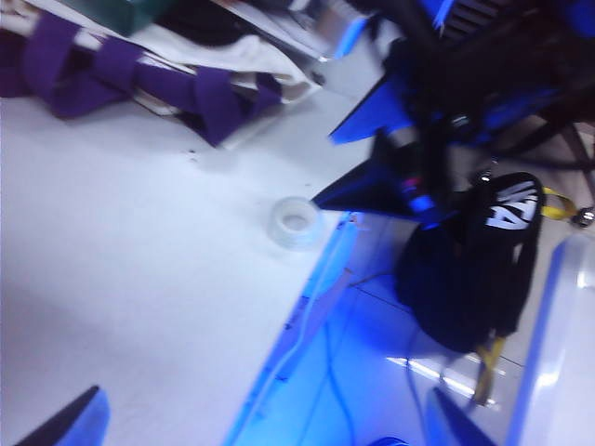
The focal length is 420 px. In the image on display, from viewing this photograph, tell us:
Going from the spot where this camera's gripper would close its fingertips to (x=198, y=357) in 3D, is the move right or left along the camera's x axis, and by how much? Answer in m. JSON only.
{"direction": "left", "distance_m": 0.066}

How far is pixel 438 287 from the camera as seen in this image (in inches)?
43.14

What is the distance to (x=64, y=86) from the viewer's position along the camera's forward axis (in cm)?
37.3

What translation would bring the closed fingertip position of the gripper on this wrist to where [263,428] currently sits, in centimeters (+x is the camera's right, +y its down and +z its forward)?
(-8.8, 43.7, 88.7)

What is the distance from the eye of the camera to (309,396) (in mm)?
1035

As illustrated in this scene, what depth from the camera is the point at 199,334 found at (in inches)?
12.01

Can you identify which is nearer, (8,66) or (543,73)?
(543,73)

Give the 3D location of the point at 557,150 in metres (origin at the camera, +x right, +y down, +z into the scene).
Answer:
(1.036, -0.301, 1.745)

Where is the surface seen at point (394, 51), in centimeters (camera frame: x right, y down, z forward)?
(6.0, -11.6, 28.5)

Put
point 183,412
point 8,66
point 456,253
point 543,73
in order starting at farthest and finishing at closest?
1. point 456,253
2. point 8,66
3. point 183,412
4. point 543,73

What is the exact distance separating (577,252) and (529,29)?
264 millimetres

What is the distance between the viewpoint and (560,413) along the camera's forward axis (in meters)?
0.311

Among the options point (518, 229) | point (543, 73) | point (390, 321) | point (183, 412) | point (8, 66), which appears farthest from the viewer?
point (390, 321)

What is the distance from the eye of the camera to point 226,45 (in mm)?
441

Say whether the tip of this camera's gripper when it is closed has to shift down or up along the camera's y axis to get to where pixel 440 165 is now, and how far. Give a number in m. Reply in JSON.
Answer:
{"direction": "up", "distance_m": 0.068}

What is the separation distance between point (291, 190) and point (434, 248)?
0.802 metres

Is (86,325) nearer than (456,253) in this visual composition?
Yes

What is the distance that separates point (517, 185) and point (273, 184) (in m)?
0.809

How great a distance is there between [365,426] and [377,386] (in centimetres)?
9.9

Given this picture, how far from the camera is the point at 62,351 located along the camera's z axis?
282mm

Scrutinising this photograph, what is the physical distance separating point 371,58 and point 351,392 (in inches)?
32.47

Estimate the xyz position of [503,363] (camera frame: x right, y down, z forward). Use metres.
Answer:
(0.543, 0.383, 1.164)

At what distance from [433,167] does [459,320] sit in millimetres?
972

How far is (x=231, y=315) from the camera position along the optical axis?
1.040 ft

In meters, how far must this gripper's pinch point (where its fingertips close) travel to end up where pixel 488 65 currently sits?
0.206

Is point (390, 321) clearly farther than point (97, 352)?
Yes

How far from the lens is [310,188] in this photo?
400mm
